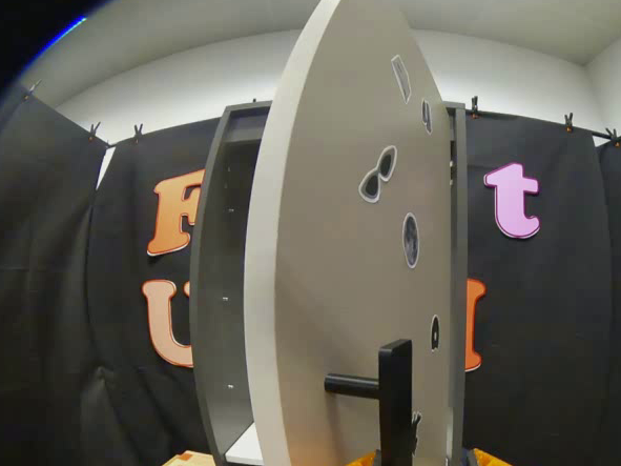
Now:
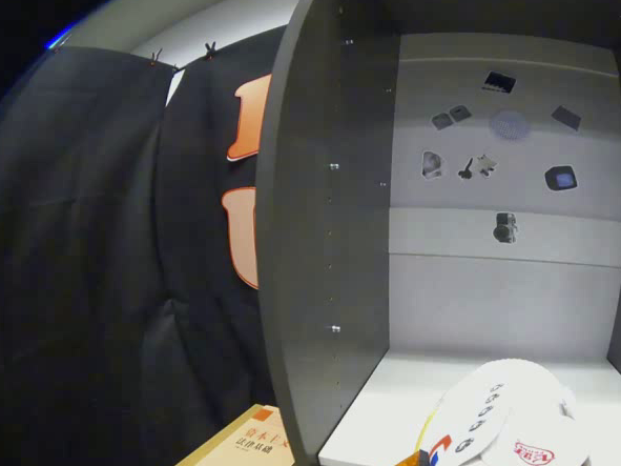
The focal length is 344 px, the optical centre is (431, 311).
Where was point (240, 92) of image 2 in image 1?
[158, 188]
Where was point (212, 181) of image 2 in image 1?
[133, 268]
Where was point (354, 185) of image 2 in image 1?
[233, 303]
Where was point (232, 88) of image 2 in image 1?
[153, 183]
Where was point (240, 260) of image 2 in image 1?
[157, 338]
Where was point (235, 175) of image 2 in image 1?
[154, 267]
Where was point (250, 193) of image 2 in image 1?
[165, 285]
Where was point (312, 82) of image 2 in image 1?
[207, 254]
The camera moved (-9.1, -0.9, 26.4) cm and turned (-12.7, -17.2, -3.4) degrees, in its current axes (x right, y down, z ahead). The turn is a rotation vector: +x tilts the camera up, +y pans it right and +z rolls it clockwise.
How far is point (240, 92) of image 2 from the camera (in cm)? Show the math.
Same point in image 1: (158, 188)
Lens distortion: too large to triangulate
Depth by eye ≈ 65.7 cm
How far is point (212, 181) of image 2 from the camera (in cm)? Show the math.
Same point in image 1: (133, 268)
Lens distortion: too large to triangulate
Depth by eye ≈ 72.9 cm
